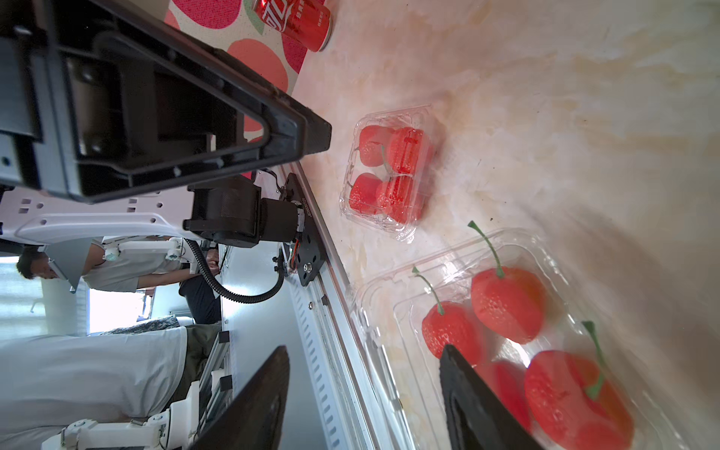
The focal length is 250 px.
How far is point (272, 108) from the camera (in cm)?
8.7
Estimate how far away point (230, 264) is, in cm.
77.0
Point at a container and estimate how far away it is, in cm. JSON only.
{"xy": [408, 358], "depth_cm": 22.0}
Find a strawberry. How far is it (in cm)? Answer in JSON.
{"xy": [363, 192], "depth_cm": 24.8}
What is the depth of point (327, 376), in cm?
30.9
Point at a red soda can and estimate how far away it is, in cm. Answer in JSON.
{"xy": [301, 19], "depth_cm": 39.6}
